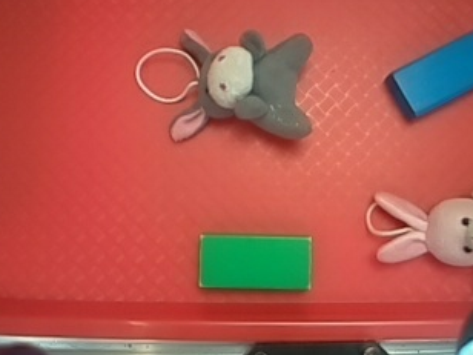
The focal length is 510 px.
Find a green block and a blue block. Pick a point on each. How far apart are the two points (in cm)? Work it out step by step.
Green block: pixel (254, 260), depth ≈ 27.7 cm
Blue block: pixel (444, 74), depth ≈ 28.7 cm
Difference across the image ≈ 15.0 cm
Depth difference = 28.7 − 27.7 = 1.0 cm
Total distance = √(difference across the image² + depth difference²) = √(15.0² + 1.0²) = 15.0 cm
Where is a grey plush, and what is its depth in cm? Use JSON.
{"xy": [251, 83], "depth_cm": 27.1}
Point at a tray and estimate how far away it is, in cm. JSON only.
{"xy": [112, 257], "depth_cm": 28.7}
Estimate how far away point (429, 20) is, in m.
0.31
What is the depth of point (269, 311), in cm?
27.7
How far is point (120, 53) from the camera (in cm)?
30.1
